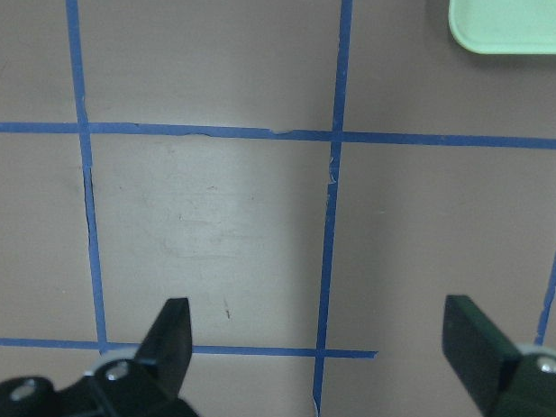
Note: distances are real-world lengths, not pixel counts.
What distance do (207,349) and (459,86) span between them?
370mm

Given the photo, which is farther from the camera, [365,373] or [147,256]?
[365,373]

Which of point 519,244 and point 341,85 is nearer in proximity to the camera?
point 341,85

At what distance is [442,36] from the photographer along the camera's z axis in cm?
37.1

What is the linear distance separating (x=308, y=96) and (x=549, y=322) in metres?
0.35

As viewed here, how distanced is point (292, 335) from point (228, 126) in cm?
23.2

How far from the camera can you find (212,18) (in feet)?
1.21

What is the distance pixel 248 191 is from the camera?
41.2 cm

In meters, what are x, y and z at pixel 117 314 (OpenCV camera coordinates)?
(-0.171, 0.114, 0.454)

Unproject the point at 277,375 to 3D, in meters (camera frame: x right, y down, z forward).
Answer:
(-0.001, 0.187, 0.473)

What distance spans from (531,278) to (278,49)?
0.35 m

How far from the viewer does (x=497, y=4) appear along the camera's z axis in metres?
0.36

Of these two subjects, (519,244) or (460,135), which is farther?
(519,244)

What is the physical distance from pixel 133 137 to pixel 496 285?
395 millimetres

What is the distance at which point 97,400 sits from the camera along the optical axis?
0.09 meters

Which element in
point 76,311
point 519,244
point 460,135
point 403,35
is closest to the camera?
point 403,35

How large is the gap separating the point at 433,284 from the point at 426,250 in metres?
0.04

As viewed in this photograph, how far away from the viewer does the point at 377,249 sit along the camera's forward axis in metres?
0.43

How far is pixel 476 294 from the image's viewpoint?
44.1 cm

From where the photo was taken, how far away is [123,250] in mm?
432

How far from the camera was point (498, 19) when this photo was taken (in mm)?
365

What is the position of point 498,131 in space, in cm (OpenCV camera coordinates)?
(20.9, -7.3, 39.4)

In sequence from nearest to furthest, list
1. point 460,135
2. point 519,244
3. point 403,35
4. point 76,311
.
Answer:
1. point 403,35
2. point 460,135
3. point 519,244
4. point 76,311
